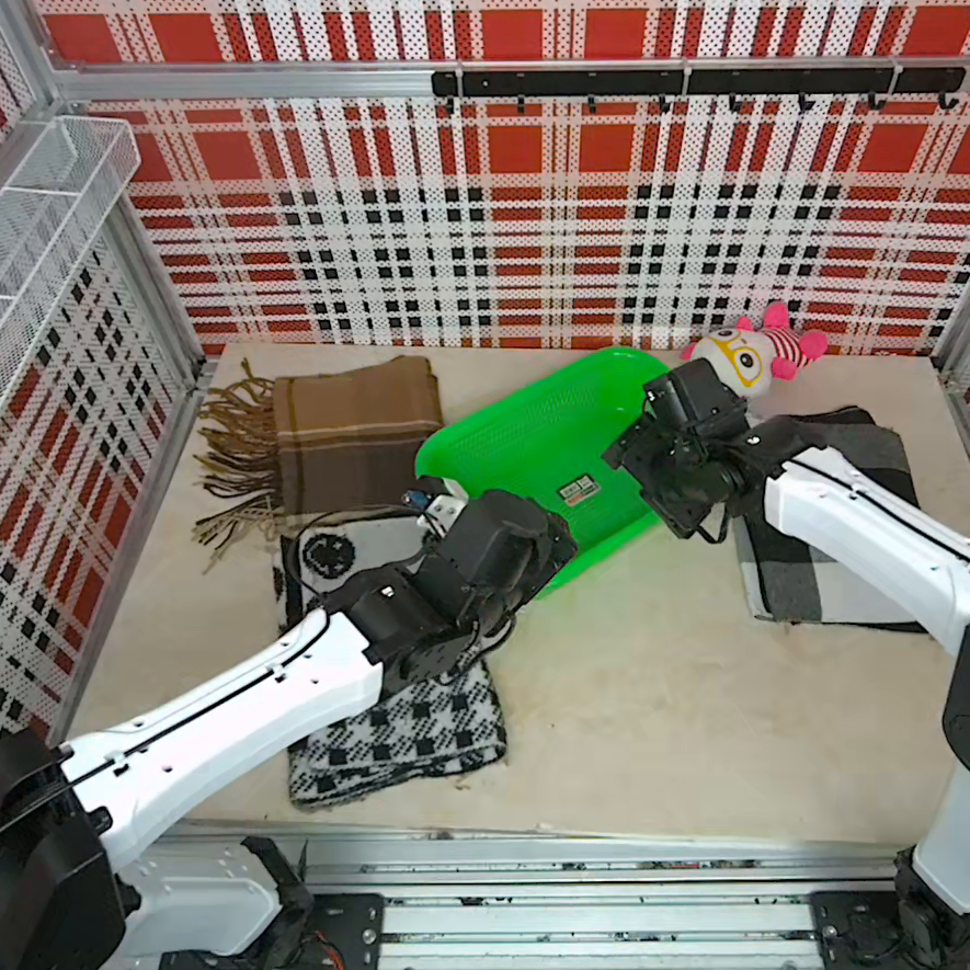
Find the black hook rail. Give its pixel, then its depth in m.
(590, 83), 0.898 m
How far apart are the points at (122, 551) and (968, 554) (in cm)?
100.7
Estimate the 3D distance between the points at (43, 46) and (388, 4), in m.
0.380
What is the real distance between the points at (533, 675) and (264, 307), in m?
0.693
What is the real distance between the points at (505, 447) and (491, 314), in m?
0.284
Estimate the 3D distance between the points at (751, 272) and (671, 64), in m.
0.369
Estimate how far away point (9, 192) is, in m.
0.800
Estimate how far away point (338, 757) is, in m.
0.821
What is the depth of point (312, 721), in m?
0.503
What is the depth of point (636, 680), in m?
0.917
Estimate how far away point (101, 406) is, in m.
1.050
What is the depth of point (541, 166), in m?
1.038
